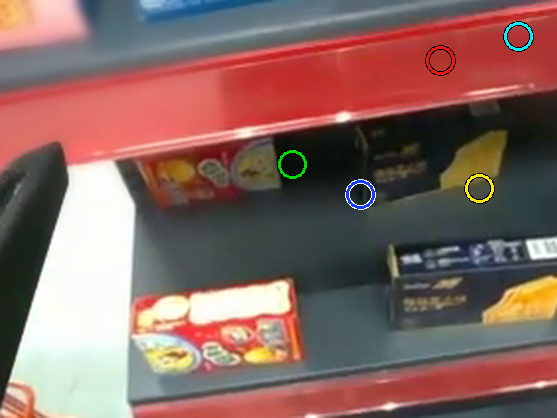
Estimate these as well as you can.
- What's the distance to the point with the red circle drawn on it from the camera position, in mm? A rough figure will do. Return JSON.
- {"value_mm": 297}
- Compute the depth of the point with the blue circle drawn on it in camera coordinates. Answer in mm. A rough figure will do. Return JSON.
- {"value_mm": 786}
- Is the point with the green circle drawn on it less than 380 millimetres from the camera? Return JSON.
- {"value": false}
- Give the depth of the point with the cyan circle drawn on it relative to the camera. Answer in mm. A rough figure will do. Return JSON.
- {"value_mm": 294}
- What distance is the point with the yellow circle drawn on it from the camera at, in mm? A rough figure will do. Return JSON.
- {"value_mm": 795}
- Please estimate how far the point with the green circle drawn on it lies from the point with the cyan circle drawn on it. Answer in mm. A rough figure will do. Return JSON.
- {"value_mm": 565}
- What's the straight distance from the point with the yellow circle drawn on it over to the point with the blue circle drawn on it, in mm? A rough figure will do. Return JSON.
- {"value_mm": 146}
